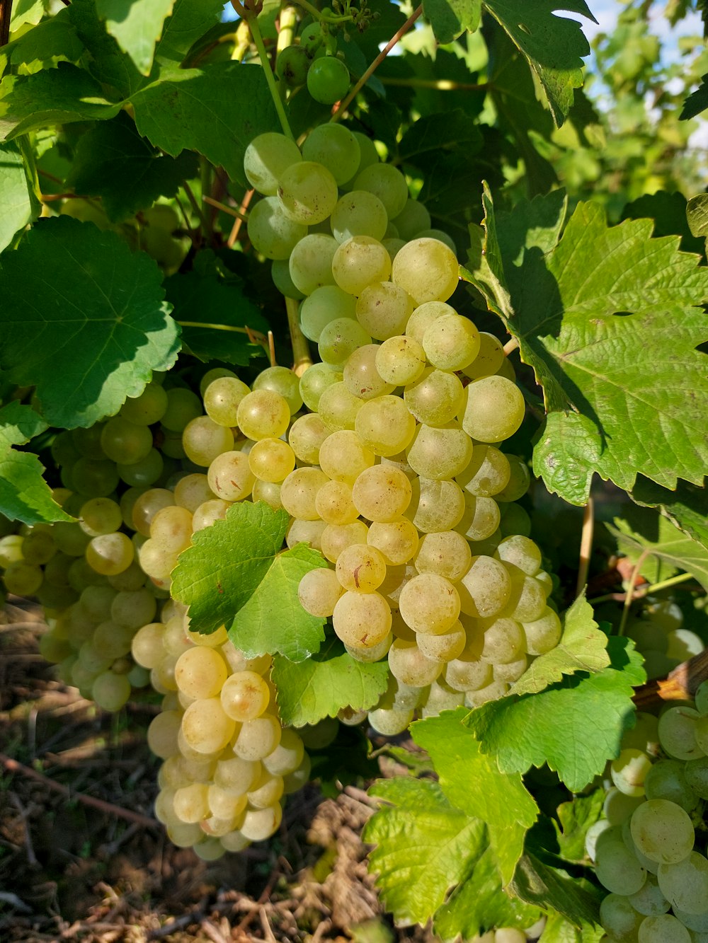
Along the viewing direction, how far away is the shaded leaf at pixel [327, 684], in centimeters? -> 25.0 cm
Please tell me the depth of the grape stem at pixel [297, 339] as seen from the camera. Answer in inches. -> 10.3 in
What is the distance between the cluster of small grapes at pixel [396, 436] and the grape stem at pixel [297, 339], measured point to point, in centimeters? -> 5.9 cm
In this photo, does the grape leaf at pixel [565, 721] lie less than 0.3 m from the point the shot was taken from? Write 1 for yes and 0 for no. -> 1
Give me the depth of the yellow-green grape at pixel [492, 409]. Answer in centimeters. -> 21.3 cm
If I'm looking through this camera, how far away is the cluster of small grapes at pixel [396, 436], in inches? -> 8.6 in
